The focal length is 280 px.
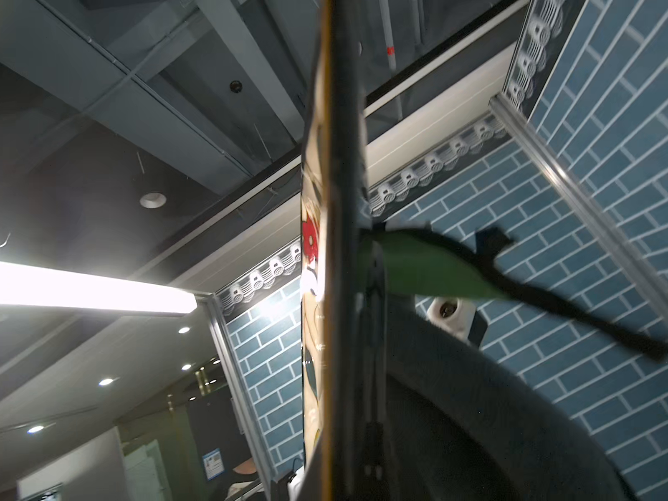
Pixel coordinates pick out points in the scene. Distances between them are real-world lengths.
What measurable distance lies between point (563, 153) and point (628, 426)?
569mm

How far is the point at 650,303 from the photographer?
21.86 inches

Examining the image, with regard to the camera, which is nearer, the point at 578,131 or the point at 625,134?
the point at 625,134

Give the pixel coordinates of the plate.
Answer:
[335,260]

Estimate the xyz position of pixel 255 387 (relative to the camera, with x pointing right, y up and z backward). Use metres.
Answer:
(-0.212, -0.351, -0.778)

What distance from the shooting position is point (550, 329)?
61.2cm

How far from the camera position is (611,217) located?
58.5 centimetres

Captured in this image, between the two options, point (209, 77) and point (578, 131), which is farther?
point (209, 77)

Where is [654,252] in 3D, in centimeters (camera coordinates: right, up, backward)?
(65.4, -0.4, -52.6)

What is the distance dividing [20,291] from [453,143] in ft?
3.053

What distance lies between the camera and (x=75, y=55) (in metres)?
1.330

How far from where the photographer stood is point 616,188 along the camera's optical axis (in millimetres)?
540

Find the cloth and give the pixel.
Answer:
(426, 265)

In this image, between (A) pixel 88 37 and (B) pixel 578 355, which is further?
(A) pixel 88 37

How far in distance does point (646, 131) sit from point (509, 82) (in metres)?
0.316

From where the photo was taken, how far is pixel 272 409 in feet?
2.464

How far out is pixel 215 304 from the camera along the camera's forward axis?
0.860 metres

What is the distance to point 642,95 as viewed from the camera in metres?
0.421

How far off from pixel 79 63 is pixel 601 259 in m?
2.047
